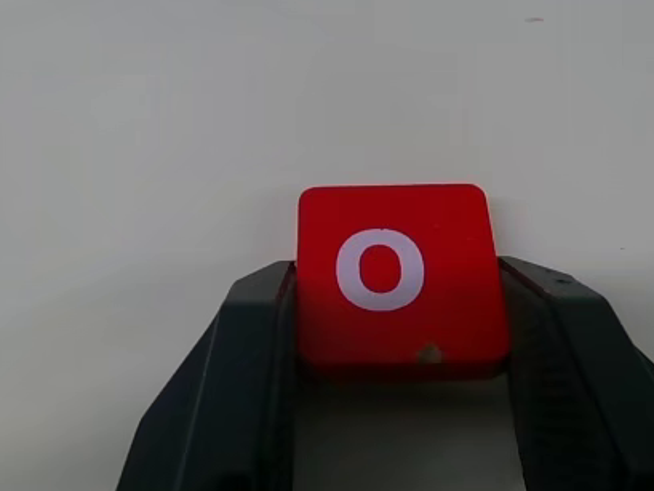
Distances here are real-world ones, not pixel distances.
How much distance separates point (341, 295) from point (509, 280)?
2.4cm

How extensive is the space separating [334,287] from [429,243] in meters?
0.016

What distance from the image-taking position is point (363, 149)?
0.126 metres

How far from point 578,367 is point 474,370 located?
22 mm

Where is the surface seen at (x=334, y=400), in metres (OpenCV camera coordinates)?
(0.001, 0.025, 0.105)

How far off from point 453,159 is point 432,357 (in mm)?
51

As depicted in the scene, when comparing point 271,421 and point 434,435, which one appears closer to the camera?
point 271,421

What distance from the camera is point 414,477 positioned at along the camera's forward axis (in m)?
0.097

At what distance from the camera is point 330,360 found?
0.086m

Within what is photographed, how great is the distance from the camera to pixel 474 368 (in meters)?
0.088

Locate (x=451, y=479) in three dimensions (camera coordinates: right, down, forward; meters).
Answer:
(0.019, 0.035, 0.096)

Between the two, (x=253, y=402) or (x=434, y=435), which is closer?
(x=253, y=402)

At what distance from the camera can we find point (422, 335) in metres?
0.088

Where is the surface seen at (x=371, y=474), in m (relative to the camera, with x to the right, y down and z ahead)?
(0.007, 0.035, 0.097)

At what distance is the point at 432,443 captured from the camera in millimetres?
100

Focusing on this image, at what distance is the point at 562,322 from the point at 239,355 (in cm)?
3.7

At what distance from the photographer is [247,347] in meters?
0.070

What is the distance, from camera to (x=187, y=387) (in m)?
0.068

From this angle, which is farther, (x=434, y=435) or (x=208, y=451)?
(x=434, y=435)

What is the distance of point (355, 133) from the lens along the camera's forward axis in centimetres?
12.8

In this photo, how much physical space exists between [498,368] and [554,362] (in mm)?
16
